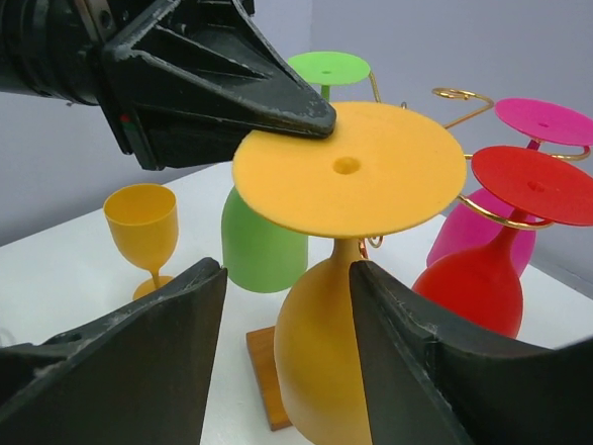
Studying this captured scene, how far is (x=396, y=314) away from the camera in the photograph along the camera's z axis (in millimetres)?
90

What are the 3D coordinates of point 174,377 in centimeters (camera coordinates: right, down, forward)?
(-2.7, 3.5, 8.9)

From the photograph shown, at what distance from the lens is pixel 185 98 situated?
5.77 inches

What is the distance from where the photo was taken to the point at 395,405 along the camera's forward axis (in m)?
0.089

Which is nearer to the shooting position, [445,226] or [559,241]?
[445,226]

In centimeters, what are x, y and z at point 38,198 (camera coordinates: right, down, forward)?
(-44.0, -4.1, 66.7)

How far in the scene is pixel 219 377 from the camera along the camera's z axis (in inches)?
18.91

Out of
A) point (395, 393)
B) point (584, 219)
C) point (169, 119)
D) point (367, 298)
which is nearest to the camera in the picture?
point (395, 393)

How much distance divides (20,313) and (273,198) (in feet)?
1.876

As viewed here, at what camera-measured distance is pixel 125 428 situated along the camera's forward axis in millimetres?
67

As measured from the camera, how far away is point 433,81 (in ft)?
2.296

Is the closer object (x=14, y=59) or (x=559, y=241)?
(x=14, y=59)

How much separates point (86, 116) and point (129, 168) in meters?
0.130

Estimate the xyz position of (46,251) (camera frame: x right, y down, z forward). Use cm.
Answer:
(-40.2, 4.6, 63.2)

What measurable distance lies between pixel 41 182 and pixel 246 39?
630 millimetres

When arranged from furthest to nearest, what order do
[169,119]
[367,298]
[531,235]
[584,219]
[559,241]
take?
[559,241]
[531,235]
[584,219]
[169,119]
[367,298]

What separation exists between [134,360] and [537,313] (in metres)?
0.656

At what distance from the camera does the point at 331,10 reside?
0.802 meters

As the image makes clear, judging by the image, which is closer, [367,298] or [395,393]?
[395,393]

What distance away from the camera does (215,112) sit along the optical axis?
14.8 centimetres

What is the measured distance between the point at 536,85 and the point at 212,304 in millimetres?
634

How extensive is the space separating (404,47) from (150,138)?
0.667 metres

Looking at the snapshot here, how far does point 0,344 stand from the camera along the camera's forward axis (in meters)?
0.498
